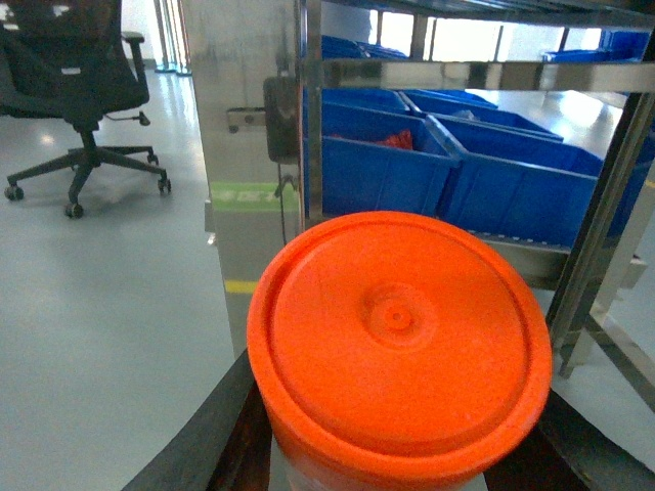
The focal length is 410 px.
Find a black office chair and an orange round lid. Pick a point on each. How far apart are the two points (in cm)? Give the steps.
Black office chair: pixel (72, 92), depth ≈ 143.9 cm
Orange round lid: pixel (399, 339), depth ≈ 6.6 cm
Gap across the image ≈ 109.9 cm
Depth gap = 143.9 - 6.6 = 137.3 cm
Distance = √(gap across the image² + depth gap²) = √(109.9² + 137.3²) = 175.9 cm
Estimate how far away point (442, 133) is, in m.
0.96
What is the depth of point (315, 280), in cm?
7.0
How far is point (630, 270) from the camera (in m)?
0.92
